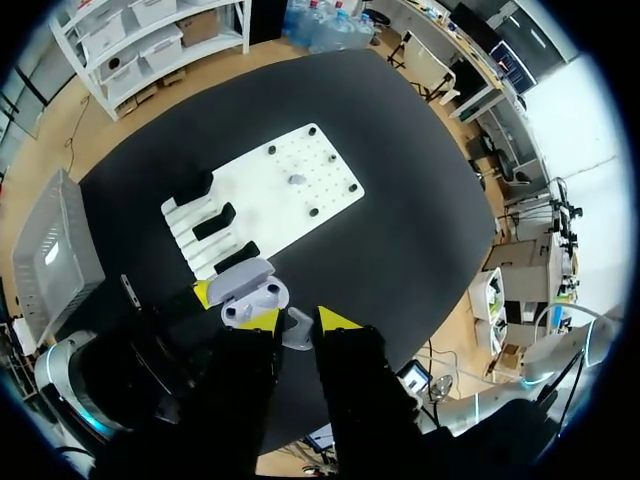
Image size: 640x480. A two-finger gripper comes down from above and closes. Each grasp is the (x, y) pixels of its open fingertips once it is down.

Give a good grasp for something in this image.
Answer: [[209, 212], [224, 237]]

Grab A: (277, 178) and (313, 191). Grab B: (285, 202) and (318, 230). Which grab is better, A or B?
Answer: A

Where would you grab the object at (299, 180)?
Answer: [[280, 196], [310, 174]]

